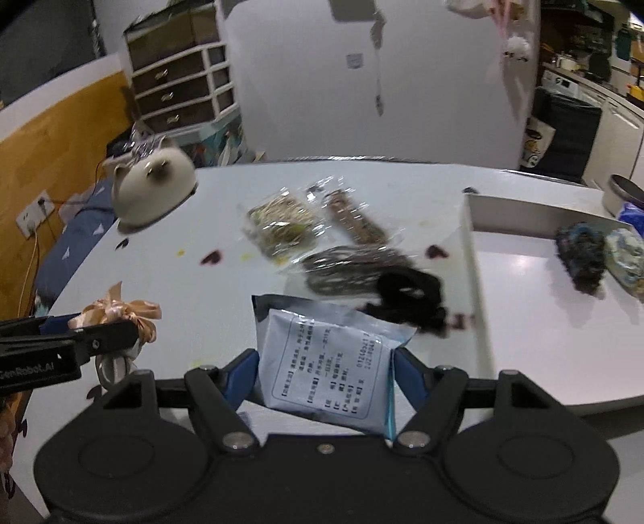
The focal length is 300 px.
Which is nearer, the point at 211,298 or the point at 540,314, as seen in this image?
the point at 540,314

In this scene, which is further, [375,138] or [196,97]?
[375,138]

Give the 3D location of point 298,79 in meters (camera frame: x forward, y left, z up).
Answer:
(0.936, 0.111, 0.751)

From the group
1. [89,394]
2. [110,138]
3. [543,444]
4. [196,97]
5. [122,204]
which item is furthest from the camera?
[110,138]

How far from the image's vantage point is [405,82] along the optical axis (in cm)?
87.8

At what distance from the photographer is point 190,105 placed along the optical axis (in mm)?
832

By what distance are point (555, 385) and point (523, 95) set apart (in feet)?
3.614

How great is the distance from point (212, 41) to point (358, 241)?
3.264ft

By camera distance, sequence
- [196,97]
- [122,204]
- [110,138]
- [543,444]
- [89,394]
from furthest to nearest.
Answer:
[110,138] > [196,97] > [122,204] > [89,394] > [543,444]

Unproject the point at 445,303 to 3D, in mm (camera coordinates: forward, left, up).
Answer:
(301, -124, -24)

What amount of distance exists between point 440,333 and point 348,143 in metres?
1.021

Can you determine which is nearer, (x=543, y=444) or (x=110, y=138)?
(x=543, y=444)

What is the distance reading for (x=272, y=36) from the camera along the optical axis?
80.9cm

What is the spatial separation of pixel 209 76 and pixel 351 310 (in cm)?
103.0

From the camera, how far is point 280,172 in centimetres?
53.2

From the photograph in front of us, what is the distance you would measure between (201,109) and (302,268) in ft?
2.811

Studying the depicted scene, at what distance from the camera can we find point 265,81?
95.4 cm

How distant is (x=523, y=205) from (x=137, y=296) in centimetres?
54.0

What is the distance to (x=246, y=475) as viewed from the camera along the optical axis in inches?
1.76

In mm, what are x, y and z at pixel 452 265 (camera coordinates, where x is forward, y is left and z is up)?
(336, -148, 18)

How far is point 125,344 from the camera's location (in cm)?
14.8

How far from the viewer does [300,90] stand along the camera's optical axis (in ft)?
3.190

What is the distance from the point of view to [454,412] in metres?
0.066
